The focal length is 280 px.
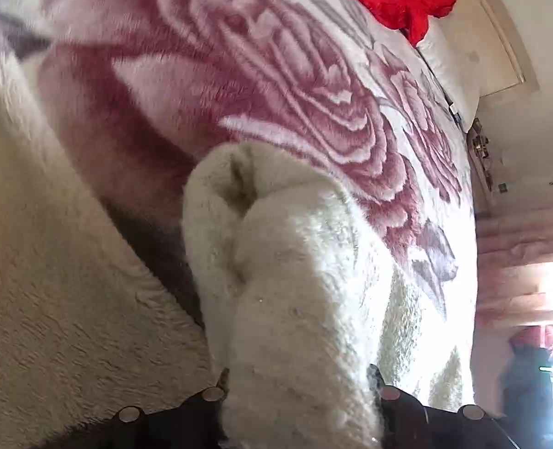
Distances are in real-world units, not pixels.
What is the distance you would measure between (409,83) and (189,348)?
69.4 cm

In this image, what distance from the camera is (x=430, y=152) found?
51.1 cm

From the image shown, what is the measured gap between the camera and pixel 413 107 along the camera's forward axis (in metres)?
0.522

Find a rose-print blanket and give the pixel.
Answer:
(273, 69)

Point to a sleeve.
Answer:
[296, 285]

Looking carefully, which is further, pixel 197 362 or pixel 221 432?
pixel 197 362

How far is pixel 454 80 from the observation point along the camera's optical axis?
0.909 metres

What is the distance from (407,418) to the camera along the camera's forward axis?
59mm

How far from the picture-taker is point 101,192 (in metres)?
0.120

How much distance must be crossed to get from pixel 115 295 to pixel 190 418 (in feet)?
0.237

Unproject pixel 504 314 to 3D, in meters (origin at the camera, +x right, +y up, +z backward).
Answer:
(1.158, -0.412, -1.020)

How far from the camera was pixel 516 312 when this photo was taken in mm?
964

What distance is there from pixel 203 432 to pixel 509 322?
1.541 meters

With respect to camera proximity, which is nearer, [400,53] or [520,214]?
[400,53]

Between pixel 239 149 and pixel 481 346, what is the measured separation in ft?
5.322

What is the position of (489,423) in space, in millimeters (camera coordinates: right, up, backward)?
(63, -56, -48)

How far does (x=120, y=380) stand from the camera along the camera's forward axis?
100 mm

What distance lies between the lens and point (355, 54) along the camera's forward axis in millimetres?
379
